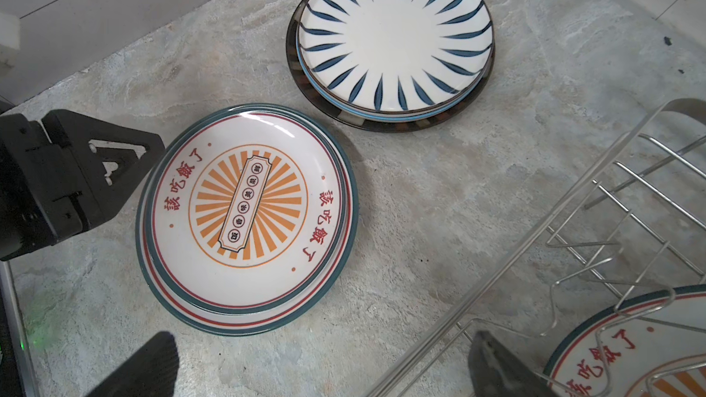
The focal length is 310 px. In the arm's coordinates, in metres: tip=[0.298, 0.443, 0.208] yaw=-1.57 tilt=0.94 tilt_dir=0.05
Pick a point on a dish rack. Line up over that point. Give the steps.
Dish rack: at (665, 247)
Going straight down, the gripper lands at: (332, 341)
Gap right in the image ≈ 0.289 m
Gap up in the image ≈ 0.070 m
Image right, in the arm's axes = (cos(yaw), sin(yaw)) = (cos(-1.57), sin(-1.57)) = (0.001, -1.000)
Image up, in the arm's axes = (-sin(yaw), cos(yaw)) = (1.000, 0.001)
Move = gap right × image right + gap up × image up = 0.289 × (0.001, -1.000) + 0.070 × (1.000, 0.001) = (0.070, -0.289) m
Target = tip + move = (0.298, 0.443) + (0.070, -0.289) = (0.368, 0.154) m
Distance to move = √(0.070² + (-0.289)²) = 0.297 m
Lined up to begin with (within 0.02 m)? 0.297 ≥ 0.02, so no
